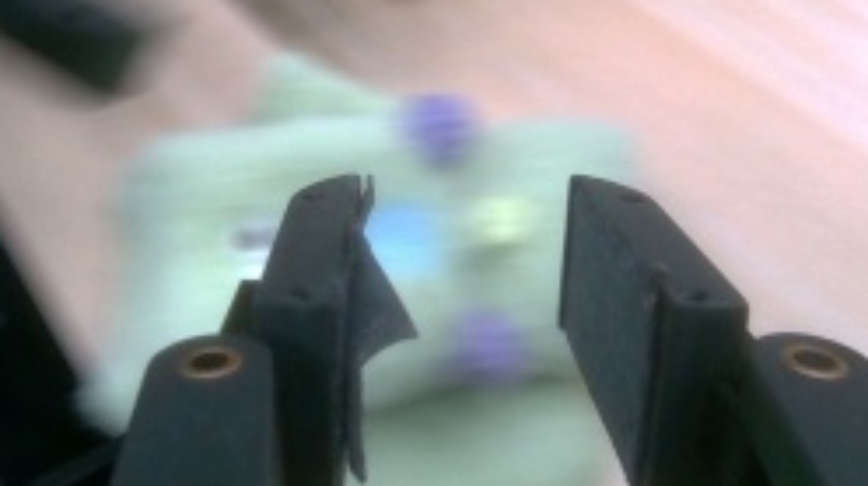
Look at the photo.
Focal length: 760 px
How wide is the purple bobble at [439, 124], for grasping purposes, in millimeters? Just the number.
15
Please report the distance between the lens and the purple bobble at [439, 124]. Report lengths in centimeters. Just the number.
15.7
